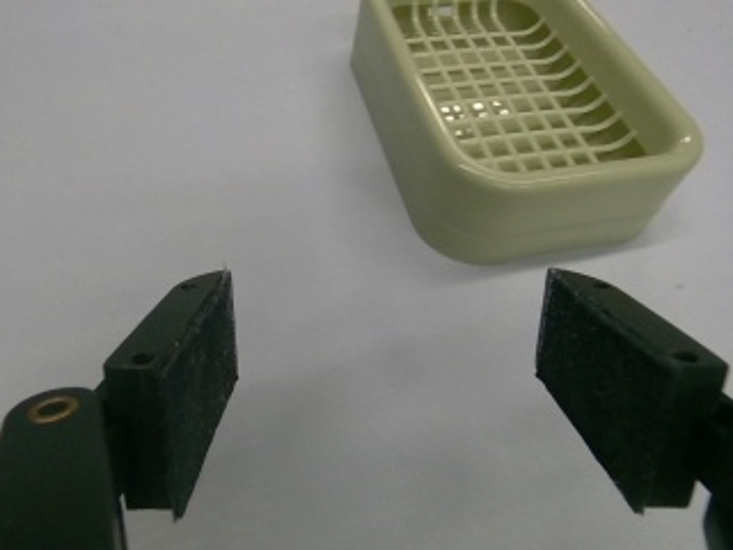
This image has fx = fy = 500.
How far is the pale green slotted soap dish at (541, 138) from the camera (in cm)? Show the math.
Real size ≈ 9.8 cm
Edge pixels: (379, 131), (697, 131)
Size in the image = 697 − 379 = 318 px
Depth = focal length × real size / size in the image = 500 × 9.8 / 318 = 15.4 cm
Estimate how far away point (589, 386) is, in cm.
8.5
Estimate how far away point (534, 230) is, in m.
0.15
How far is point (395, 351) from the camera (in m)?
0.14
